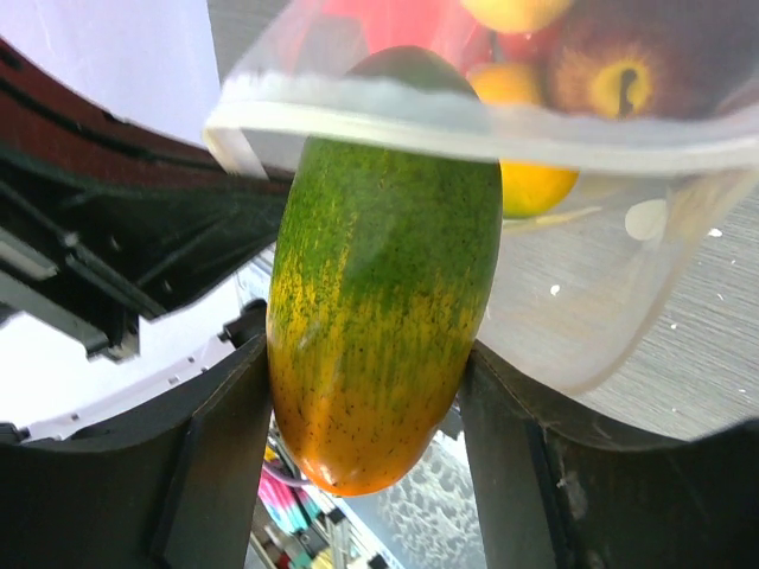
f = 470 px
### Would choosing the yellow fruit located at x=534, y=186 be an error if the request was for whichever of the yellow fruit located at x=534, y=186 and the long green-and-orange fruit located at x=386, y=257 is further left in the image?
Yes.

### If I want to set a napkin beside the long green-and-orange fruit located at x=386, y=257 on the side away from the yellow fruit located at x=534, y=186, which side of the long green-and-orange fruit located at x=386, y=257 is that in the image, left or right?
Left.

